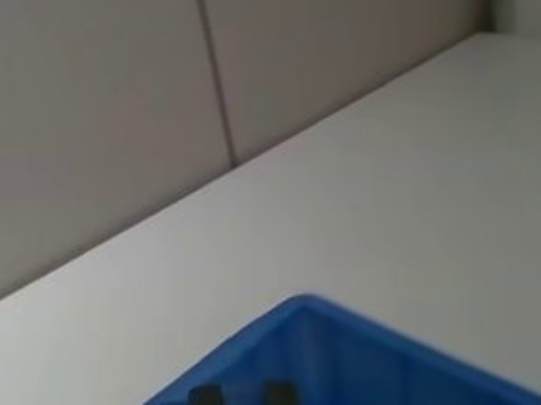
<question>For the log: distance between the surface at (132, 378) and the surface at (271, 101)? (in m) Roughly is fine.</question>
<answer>They're about 0.34 m apart.</answer>
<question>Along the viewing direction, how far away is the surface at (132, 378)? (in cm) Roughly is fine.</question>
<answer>Around 45 cm.</answer>
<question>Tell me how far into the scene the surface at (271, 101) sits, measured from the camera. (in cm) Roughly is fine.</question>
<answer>It's 71 cm away.</answer>
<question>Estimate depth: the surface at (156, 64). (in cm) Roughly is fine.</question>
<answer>It's about 59 cm away.</answer>
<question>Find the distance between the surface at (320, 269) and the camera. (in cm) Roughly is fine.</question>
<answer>Around 53 cm.</answer>
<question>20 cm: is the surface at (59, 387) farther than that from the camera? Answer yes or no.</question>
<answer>yes</answer>
